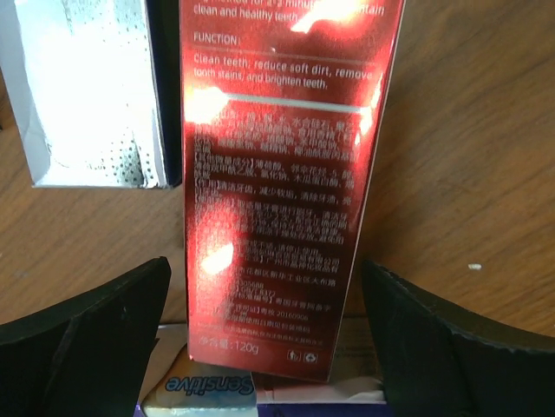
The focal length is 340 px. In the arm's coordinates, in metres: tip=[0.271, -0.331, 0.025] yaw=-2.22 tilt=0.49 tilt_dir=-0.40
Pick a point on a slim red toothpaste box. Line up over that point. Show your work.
Slim red toothpaste box: pixel (286, 77)
Spot straight below the gripper: (264, 267)
Gap right in the picture ≈ 0.012 m
Gap up in the picture ≈ 0.077 m
Picture right, in the arm's axes = (cos(yaw), sin(yaw)) = (cos(-2.22), sin(-2.22)) = (-0.605, -0.797)
Picture up, in the arm's axes = (-sin(yaw), cos(yaw)) = (0.797, -0.605)
Move = gap right × picture right + gap up × picture up = 0.012 × (-0.605, -0.797) + 0.077 × (0.797, -0.605) = (0.054, -0.056) m
Target = tip + move = (0.271, -0.331) + (0.054, -0.056) = (0.325, -0.387) m
Length of the move = √(0.054² + (-0.056)²) = 0.078 m
Lined up already (within 0.02 m)? 0.078 ≥ 0.02, so no
